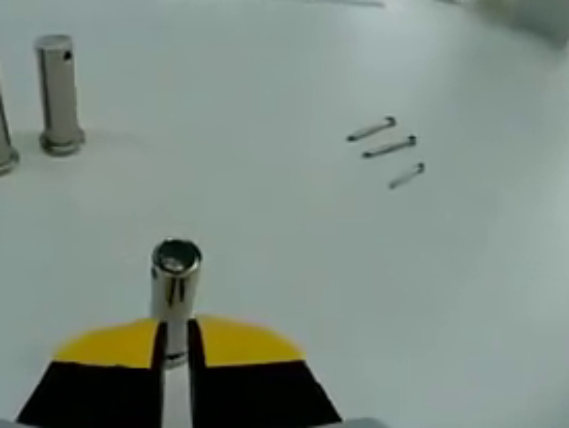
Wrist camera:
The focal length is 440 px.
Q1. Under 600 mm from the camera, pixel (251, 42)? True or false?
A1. True

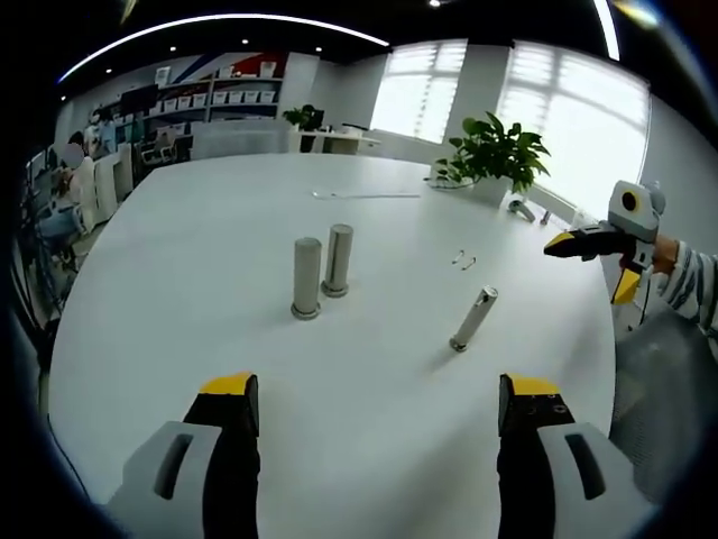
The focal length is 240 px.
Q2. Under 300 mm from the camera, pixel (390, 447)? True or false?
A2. True

